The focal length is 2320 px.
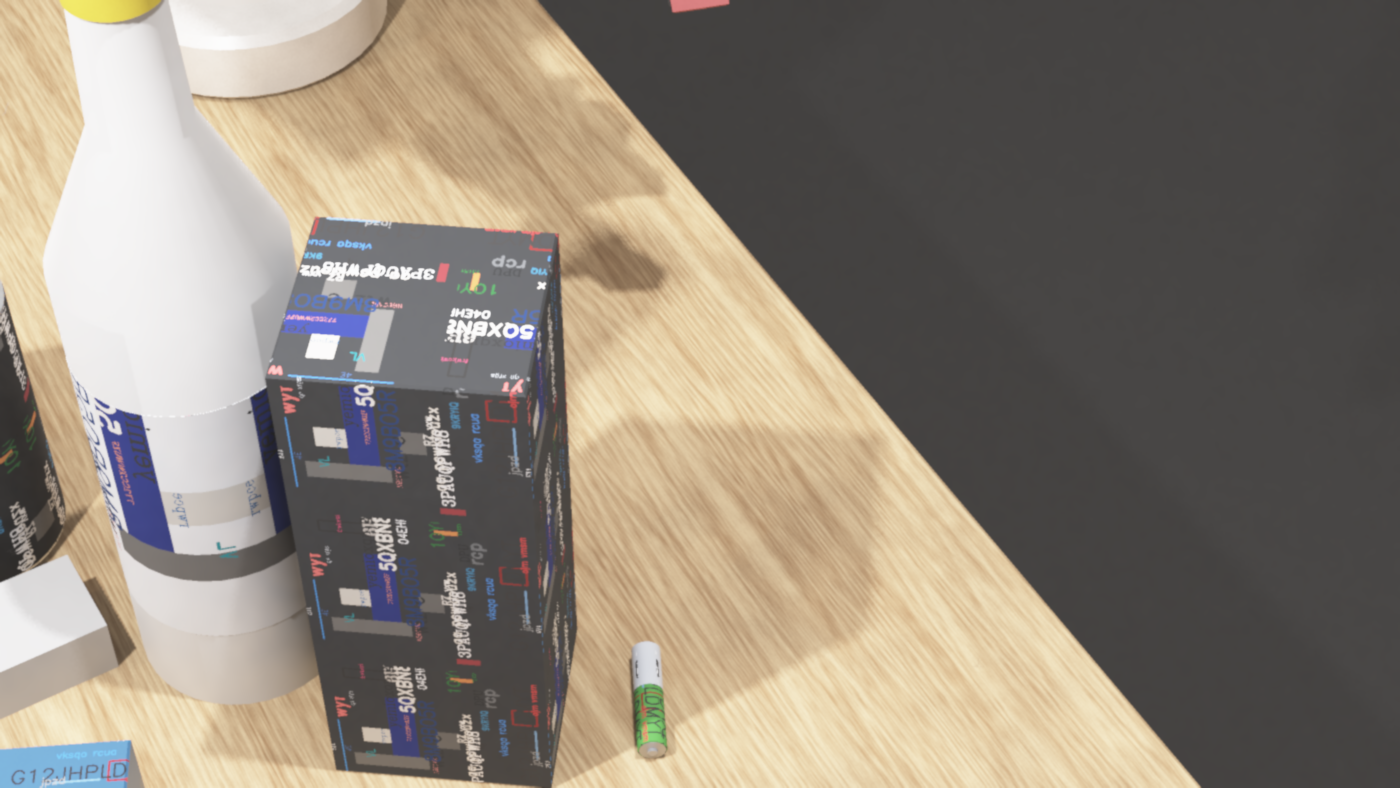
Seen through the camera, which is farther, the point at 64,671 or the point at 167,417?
the point at 64,671

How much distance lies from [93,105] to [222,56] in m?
0.386

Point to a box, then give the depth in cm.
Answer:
[431, 494], 69.7 cm

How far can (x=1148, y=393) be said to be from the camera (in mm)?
1997

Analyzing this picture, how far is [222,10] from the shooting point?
1051 millimetres

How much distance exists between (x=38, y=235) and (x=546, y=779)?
1.196 feet

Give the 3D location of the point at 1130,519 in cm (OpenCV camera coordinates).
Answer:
(35.2, 10.3, 189.8)

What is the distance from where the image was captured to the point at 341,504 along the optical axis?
0.704m

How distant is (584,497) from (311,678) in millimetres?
130

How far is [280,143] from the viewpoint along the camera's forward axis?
3.415 ft

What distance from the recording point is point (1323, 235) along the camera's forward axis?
2.139 m

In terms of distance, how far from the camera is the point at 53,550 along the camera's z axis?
87.6 cm

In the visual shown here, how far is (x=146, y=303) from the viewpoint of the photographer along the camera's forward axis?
0.689m

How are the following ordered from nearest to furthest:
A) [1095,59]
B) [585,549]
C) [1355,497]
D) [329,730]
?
1. [329,730]
2. [585,549]
3. [1355,497]
4. [1095,59]

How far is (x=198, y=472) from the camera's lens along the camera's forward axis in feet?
2.422

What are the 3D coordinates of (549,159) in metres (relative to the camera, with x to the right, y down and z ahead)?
(-0.067, -0.105, 1.035)

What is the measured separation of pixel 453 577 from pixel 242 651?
120 millimetres

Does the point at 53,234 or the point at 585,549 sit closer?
the point at 53,234
